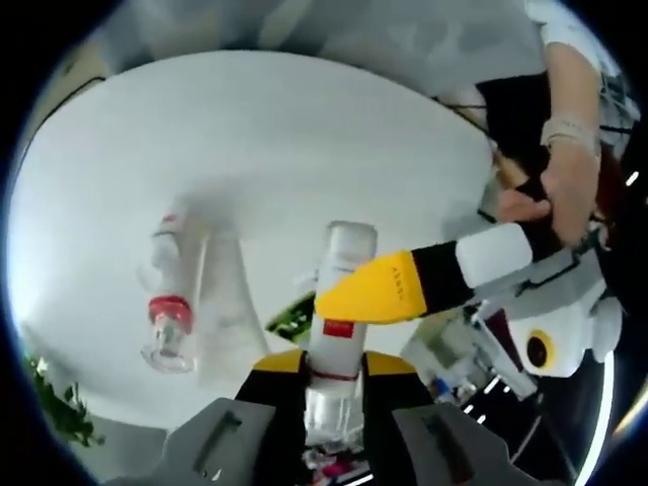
### Please estimate how far the table @ (304, 132) lies from the spot at pixel (310, 236).
14.3 centimeters.

### What's the 3D distance the spot at pixel (198, 138) to the spot at pixel (251, 272)?
19.5 centimeters.

### dist the spot at pixel (227, 106) to the spot at pixel (319, 418)?
27.5 centimeters.

### Tell me the distance from the viewpoint to the table @ (304, 132).
21.8 centimeters.

### Which is nearer in depth, the spot at pixel (310, 236) or the spot at pixel (198, 138)?
The spot at pixel (198, 138).

### So how far away from us is the spot at pixel (338, 298) in this picture?
9.1 centimeters.

### How far does the spot at pixel (234, 155) sit from the spot at pixel (338, 298)?
20.1 centimeters.

